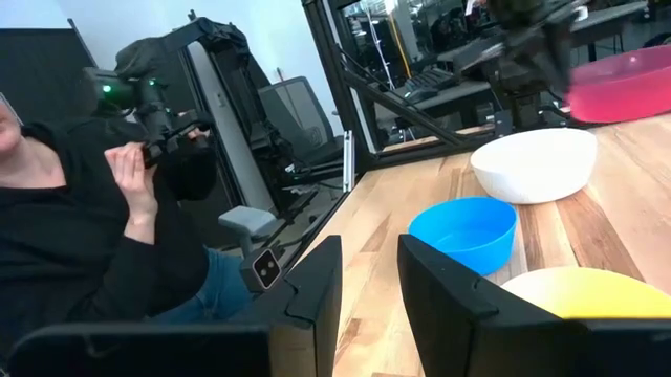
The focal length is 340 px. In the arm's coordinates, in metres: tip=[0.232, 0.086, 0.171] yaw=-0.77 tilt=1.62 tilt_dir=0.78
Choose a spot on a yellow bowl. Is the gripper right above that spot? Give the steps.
Yellow bowl: pixel (579, 292)
Going straight down, the gripper lands: below the picture
Error right in the picture ≈ 0.133 m
Error up in the picture ≈ 0.123 m
Picture right, in the arm's axes = (cos(yaw), sin(yaw)) = (cos(-0.77), sin(-0.77)) = (0.718, -0.696)
Picture up, in the arm's axes = (-sin(yaw), cos(yaw)) = (0.696, 0.718)
Move = error right × picture right + error up × picture up = 0.133 × (0.718, -0.696) + 0.123 × (0.696, 0.718) = (0.181, -0.004) m
New position = tip + move = (0.232, 0.086) + (0.181, -0.004) = (0.413, 0.082) m
Distance to move = √(0.181² + (-0.004)²) = 0.181 m
Lined up (within 0.02 m)? 0.181 ≥ 0.02, so no
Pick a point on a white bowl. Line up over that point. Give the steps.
White bowl: pixel (522, 179)
Going straight down, the gripper lands: below the picture
Error right in the picture ≈ 0.197 m
Error up in the picture ≈ 0.326 m
Picture right, in the arm's axes = (cos(yaw), sin(yaw)) = (cos(-0.77), sin(-0.77)) = (0.718, -0.696)
Picture up, in the arm's axes = (-sin(yaw), cos(yaw)) = (0.696, 0.718)
Move = error right × picture right + error up × picture up = 0.197 × (0.718, -0.696) + 0.326 × (0.696, 0.718) = (0.368, 0.097) m
New position = tip + move = (0.232, 0.086) + (0.368, 0.097) = (0.600, 0.183) m
Distance to move = √(0.368² + 0.097²) = 0.381 m
Already lined up (within 0.02 m)? 0.381 ≥ 0.02, so no
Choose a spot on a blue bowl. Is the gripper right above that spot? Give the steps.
Blue bowl: pixel (464, 225)
Going straight down, the gripper lands: below the picture
Error right in the picture ≈ 0.104 m
Error up in the picture ≈ 0.300 m
Picture right, in the arm's axes = (cos(yaw), sin(yaw)) = (cos(-0.77), sin(-0.77)) = (0.718, -0.696)
Picture up, in the arm's axes = (-sin(yaw), cos(yaw)) = (0.696, 0.718)
Move = error right × picture right + error up × picture up = 0.104 × (0.718, -0.696) + 0.300 × (0.696, 0.718) = (0.283, 0.143) m
New position = tip + move = (0.232, 0.086) + (0.283, 0.143) = (0.515, 0.229) m
Distance to move = √(0.283² + 0.143²) = 0.317 m
Lined up (within 0.02 m)? 0.317 ≥ 0.02, so no
